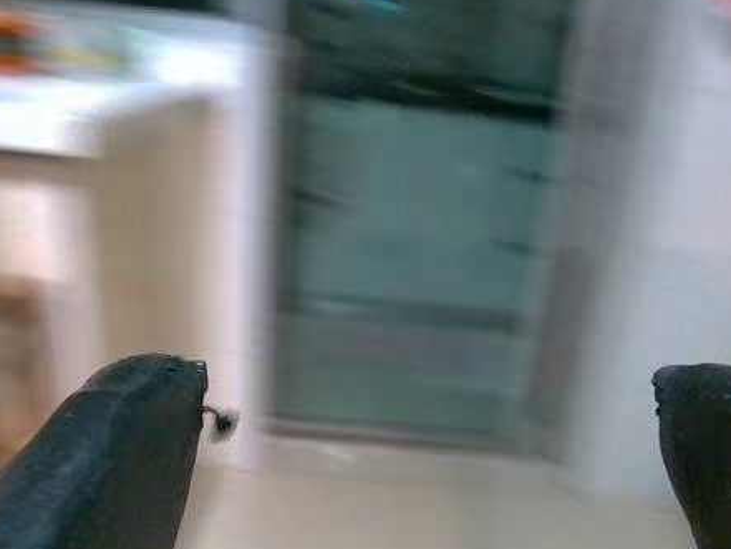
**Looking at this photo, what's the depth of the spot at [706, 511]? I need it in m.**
Roughly 0.084 metres

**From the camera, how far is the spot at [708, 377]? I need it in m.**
Roughly 0.086 metres

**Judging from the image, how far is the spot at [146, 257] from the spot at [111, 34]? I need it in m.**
Roughly 0.335 metres

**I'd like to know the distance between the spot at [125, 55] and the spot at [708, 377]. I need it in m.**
Roughly 1.019 metres

